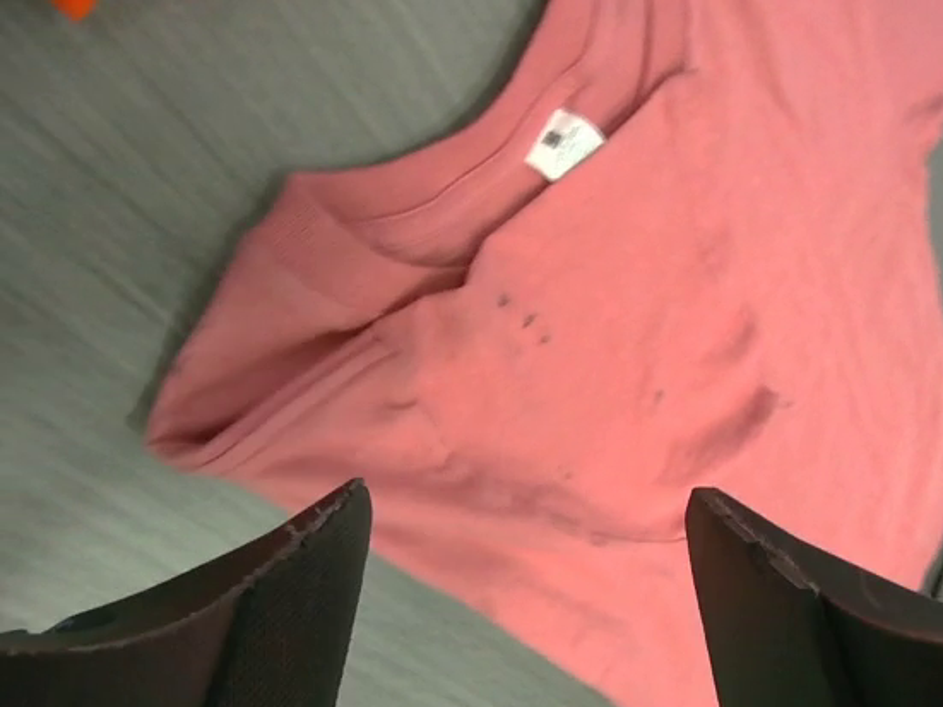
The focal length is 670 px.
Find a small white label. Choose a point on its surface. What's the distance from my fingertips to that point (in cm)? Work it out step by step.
Where the fingertips would meet: pixel (534, 497), depth ≈ 14.9 cm
Small white label: pixel (565, 142), depth ≈ 24.7 cm
Ahead = object depth - fingertip depth = 24.7 - 14.9 = 9.8 cm
Right of the fingertips ≈ 0.9 cm
Down from the fingertips ≈ -11.8 cm
Straight-line distance = √(ahead² + right² + down²) = √(9.8² + 0.9² + (-11.8)²) = 15.4 cm
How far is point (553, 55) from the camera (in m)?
0.234
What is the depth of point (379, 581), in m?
0.247
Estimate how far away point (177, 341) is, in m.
0.183
